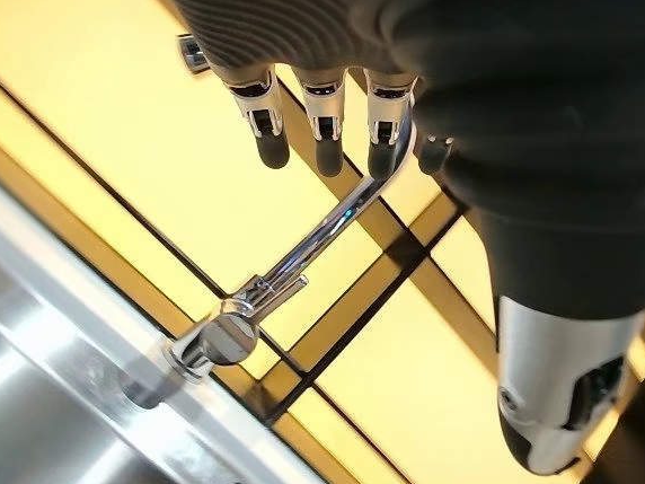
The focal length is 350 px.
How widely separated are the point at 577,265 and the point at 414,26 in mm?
40

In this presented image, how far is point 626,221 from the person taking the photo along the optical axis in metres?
0.042

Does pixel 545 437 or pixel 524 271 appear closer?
pixel 524 271

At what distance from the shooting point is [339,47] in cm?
6.4

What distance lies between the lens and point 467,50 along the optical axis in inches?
1.62

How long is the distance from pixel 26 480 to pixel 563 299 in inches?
11.68

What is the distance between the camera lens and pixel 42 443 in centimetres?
22.1

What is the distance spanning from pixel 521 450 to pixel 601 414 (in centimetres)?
3.1

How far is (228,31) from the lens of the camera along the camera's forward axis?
0.225ft

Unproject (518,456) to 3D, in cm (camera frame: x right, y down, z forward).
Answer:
(6.0, 6.6, 10.4)

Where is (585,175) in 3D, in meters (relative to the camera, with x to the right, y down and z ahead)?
(0.032, -0.008, 0.042)

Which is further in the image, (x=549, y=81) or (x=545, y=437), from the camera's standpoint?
(x=545, y=437)

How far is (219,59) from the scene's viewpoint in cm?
7.9

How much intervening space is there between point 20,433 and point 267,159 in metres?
0.223

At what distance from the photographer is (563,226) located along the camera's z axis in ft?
0.155

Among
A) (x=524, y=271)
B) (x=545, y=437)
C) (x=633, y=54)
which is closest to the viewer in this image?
(x=633, y=54)

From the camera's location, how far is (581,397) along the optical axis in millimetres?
67

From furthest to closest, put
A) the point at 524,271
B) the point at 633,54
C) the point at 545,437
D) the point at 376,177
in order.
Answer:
the point at 376,177 → the point at 545,437 → the point at 524,271 → the point at 633,54

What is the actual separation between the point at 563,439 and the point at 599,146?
74 mm

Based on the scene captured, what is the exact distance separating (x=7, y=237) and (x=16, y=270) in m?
0.022

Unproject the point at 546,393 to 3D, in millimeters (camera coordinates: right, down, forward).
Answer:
(47, 32, 71)

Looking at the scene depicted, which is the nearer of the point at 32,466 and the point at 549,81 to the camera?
the point at 549,81

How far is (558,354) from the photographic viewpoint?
63 mm
